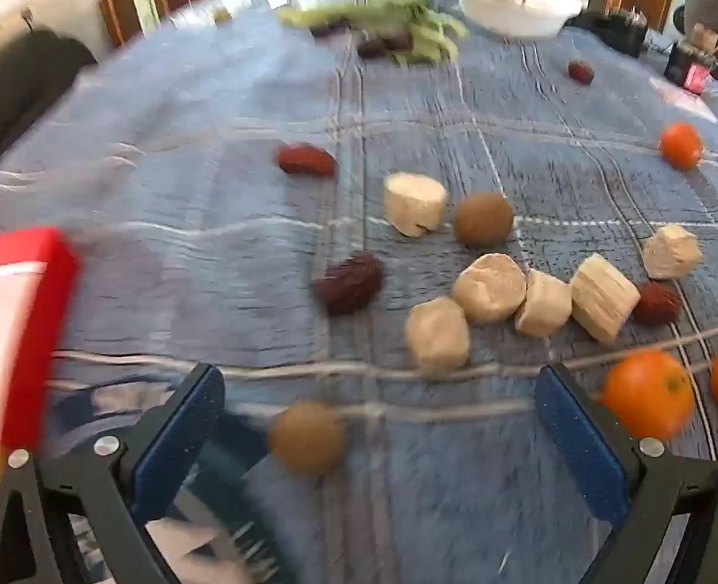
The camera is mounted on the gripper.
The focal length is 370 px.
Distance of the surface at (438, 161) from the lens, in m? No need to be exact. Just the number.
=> 0.18
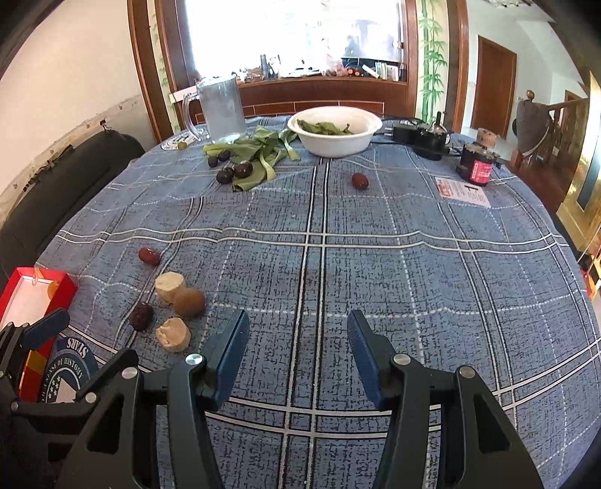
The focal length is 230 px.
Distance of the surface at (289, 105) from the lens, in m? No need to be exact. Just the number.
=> 0.88
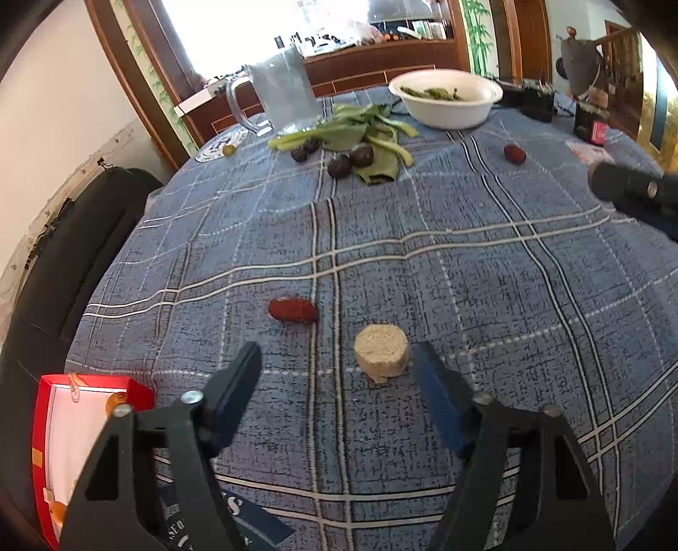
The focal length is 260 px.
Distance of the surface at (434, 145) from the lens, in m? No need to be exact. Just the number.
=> 0.24
